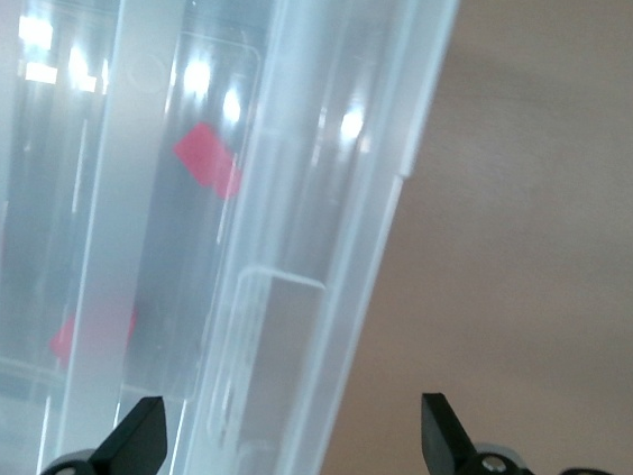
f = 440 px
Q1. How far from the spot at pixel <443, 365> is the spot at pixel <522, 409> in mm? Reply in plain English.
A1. Close to 84 millimetres.

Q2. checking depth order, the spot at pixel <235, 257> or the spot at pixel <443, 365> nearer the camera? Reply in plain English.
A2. The spot at pixel <235, 257> is closer to the camera.

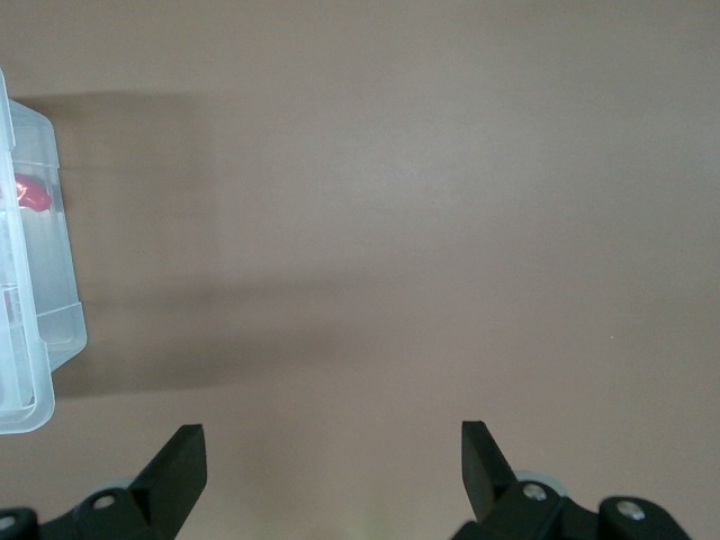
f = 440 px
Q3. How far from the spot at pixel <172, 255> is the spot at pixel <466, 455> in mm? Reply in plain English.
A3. Close to 574 millimetres.

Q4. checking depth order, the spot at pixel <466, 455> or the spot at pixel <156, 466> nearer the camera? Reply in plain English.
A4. The spot at pixel <156, 466> is closer to the camera.

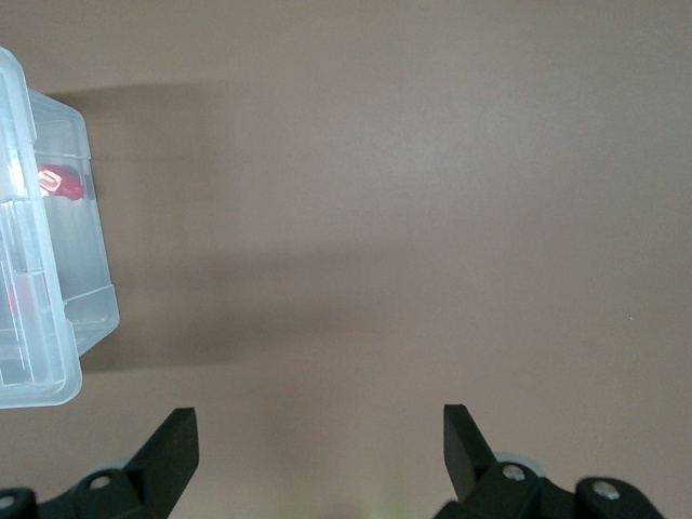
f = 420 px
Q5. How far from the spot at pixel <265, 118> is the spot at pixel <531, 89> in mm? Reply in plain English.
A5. Close to 375 millimetres.

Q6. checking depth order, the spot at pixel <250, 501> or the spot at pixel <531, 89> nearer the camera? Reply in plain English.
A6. The spot at pixel <531, 89> is closer to the camera.

